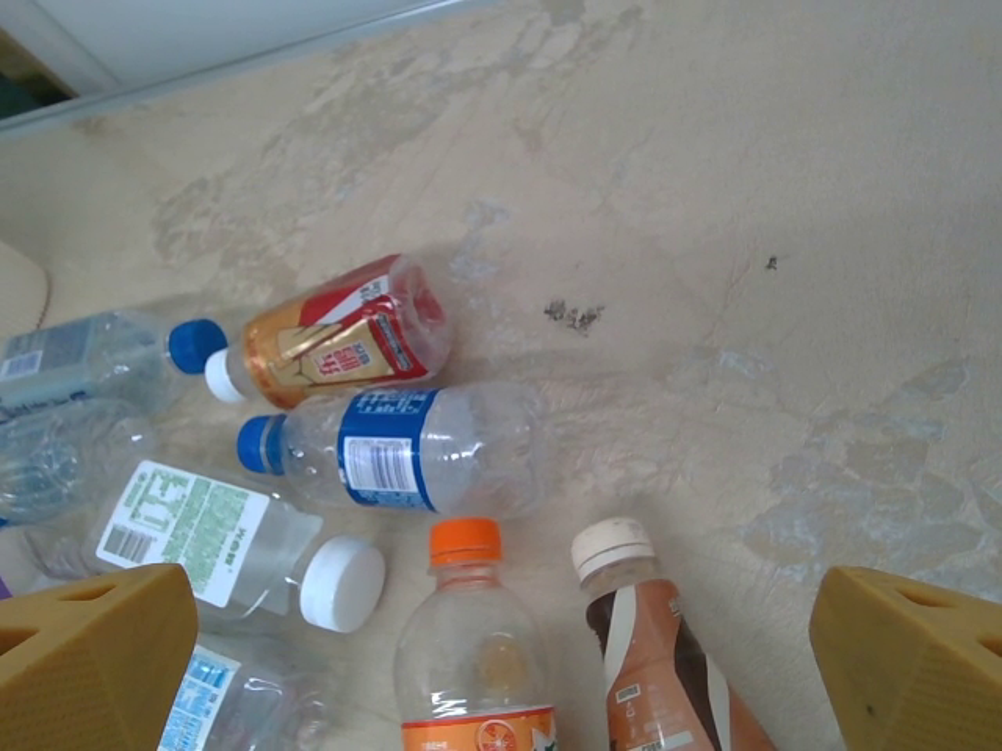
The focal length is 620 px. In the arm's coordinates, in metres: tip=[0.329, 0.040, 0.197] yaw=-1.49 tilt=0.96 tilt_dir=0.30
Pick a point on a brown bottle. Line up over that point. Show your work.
Brown bottle: pixel (669, 700)
Going straight down, the gripper lands at: (628, 641)
Error right in the picture ≈ 0.013 m
Error up in the picture ≈ -0.018 m
Picture right, in the arm's axes = (cos(yaw), sin(yaw)) = (cos(-1.49), sin(-1.49)) = (0.081, -0.997)
Picture up, in the arm's axes = (-sin(yaw), cos(yaw)) = (0.997, 0.081)
Move = error right × picture right + error up × picture up = 0.013 × (0.081, -0.997) + (-0.018) × (0.997, 0.081) = (-0.017, -0.014) m
Target = tip + move = (0.329, 0.040) + (-0.017, -0.014) = (0.312, 0.026) m
Length of the move = √((-0.017)² + (-0.014)²) = 0.022 m
Already lined up (within 0.02 m)? 0.022 ≥ 0.02, so no
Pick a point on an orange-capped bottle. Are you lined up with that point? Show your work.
Orange-capped bottle: pixel (472, 671)
Going straight down, the gripper lands at: (628, 641)
Error right in the picture ≈ -0.056 m
Error up in the picture ≈ -0.011 m
Picture right, in the arm's axes = (cos(yaw), sin(yaw)) = (cos(-1.49), sin(-1.49)) = (0.081, -0.997)
Picture up, in the arm's axes = (-sin(yaw), cos(yaw)) = (0.997, 0.081)
Move = error right × picture right + error up × picture up = -0.056 × (0.081, -0.997) + (-0.011) × (0.997, 0.081) = (-0.016, 0.055) m
Target = tip + move = (0.329, 0.040) + (-0.016, 0.055) = (0.313, 0.095) m
Length of the move = √((-0.016)² + 0.055²) = 0.057 m
Lined up (within 0.02 m)? 0.057 ≥ 0.02, so no
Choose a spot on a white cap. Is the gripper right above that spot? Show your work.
White cap: pixel (346, 574)
Going straight down, the gripper lands at: (628, 641)
Error right in the picture ≈ -0.119 m
Error up in the picture ≈ 0.028 m
Picture right, in the arm's axes = (cos(yaw), sin(yaw)) = (cos(-1.49), sin(-1.49)) = (0.081, -0.997)
Picture up, in the arm's axes = (-sin(yaw), cos(yaw)) = (0.997, 0.081)
Move = error right × picture right + error up × picture up = -0.119 × (0.081, -0.997) + 0.028 × (0.997, 0.081) = (0.018, 0.121) m
Target = tip + move = (0.329, 0.040) + (0.018, 0.121) = (0.347, 0.161) m
Length of the move = √(0.018² + 0.121²) = 0.122 m
Lined up (within 0.02 m)? 0.122 ≥ 0.02, so no
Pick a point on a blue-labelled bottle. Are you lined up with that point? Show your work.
Blue-labelled bottle: pixel (454, 452)
Going straight down, the gripper lands at: (628, 641)
Error right in the picture ≈ -0.062 m
Error up in the picture ≈ 0.070 m
Picture right, in the arm's axes = (cos(yaw), sin(yaw)) = (cos(-1.49), sin(-1.49)) = (0.081, -0.997)
Picture up, in the arm's axes = (-sin(yaw), cos(yaw)) = (0.997, 0.081)
Move = error right × picture right + error up × picture up = -0.062 × (0.081, -0.997) + 0.070 × (0.997, 0.081) = (0.065, 0.067) m
Target = tip + move = (0.329, 0.040) + (0.065, 0.067) = (0.394, 0.107) m
Length of the move = √(0.065² + 0.067²) = 0.093 m
Lined up (within 0.02 m)? 0.093 ≥ 0.02, so no
